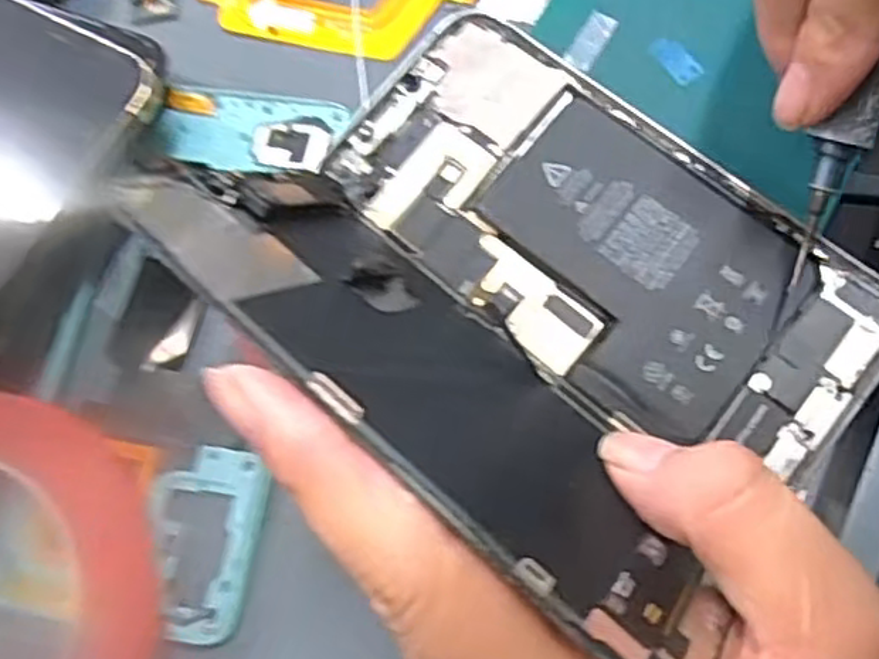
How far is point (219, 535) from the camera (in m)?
0.234
